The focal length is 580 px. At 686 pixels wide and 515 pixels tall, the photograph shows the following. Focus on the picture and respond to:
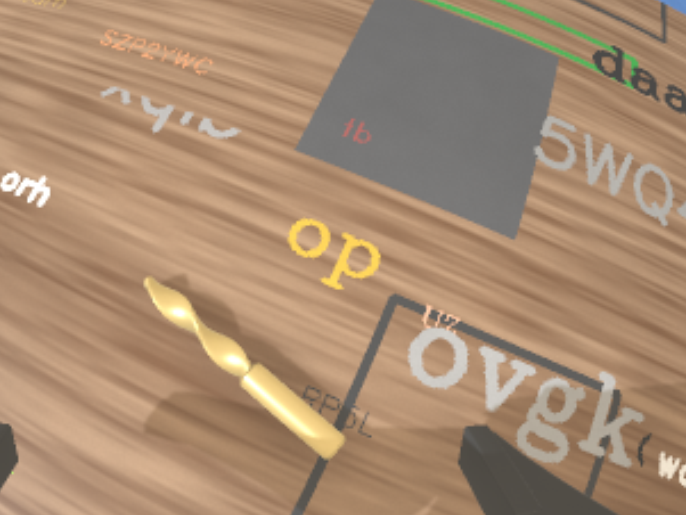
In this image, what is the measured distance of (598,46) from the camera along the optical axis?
0.204m

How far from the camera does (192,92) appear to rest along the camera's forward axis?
180 mm

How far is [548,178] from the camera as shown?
17.8 centimetres

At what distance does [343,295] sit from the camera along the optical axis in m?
0.158

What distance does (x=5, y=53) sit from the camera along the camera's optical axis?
0.182 metres

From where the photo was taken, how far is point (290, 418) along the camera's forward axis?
0.138m

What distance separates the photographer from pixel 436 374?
6.00 inches

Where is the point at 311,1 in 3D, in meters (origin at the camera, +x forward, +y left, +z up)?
(0.199, 0.010, 0.094)

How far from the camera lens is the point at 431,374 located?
152 millimetres

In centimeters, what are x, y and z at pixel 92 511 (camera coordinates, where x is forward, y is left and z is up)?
(13.0, 6.3, -6.7)

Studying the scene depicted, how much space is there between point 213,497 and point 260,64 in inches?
5.34

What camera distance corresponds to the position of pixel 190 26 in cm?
19.1

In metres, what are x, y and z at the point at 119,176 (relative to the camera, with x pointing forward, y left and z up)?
(0.166, 0.068, 0.025)
